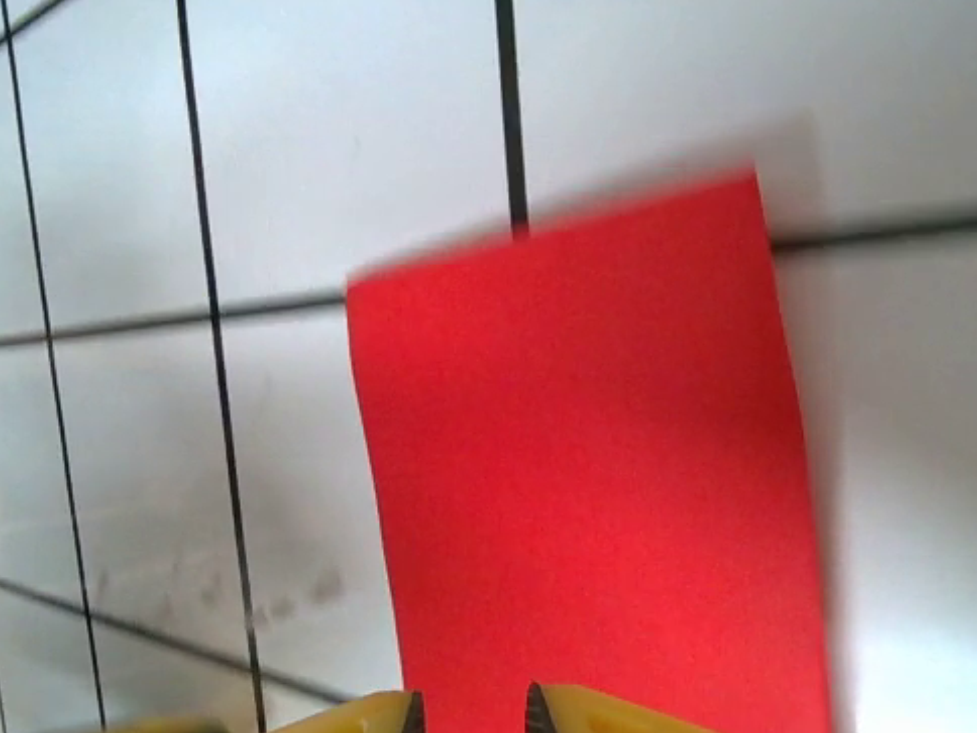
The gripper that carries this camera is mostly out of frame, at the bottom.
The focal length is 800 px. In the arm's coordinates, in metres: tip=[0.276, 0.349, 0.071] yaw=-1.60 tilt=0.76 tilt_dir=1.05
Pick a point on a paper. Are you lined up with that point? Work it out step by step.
Paper: at (592, 507)
Where the gripper would land if lowered straight down: (694, 594)
Error right in the picture ~ -0.019 m
Error up in the picture ~ 0.012 m
Picture right, in the arm's axes = (cos(yaw), sin(yaw)) = (cos(-1.60), sin(-1.60)) = (-0.029, -1.000)
Picture up, in the arm's axes = (-sin(yaw), cos(yaw)) = (1.000, -0.029)
Move = error right * picture right + error up * picture up = -0.019 * (-0.029, -1.000) + 0.012 * (1.000, -0.029) = (0.013, 0.019) m
Target = tip + move = (0.276, 0.349) + (0.013, 0.019) = (0.289, 0.368) m
Distance to move = sqrt(0.013**2 + 0.019**2) = 0.023 m
Lined up (within 0.02 m)? 0.023 >= 0.02, so no
